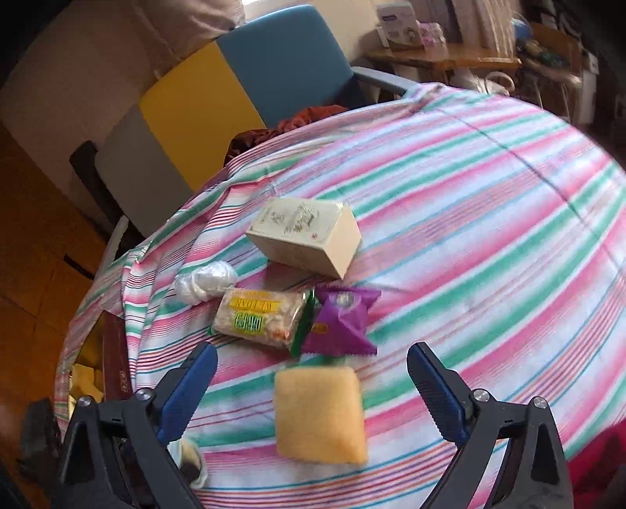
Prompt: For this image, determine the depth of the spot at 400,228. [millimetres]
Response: Approximately 223 mm.

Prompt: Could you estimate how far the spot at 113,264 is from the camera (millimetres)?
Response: Approximately 458 mm.

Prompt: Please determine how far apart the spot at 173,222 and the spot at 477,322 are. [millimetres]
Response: Approximately 441 mm.

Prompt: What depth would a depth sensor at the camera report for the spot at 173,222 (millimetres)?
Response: Approximately 360 mm.

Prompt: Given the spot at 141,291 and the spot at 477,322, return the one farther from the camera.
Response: The spot at 141,291.

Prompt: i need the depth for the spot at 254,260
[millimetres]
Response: Approximately 278 mm.

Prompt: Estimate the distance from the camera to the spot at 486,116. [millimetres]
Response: Approximately 264 mm.

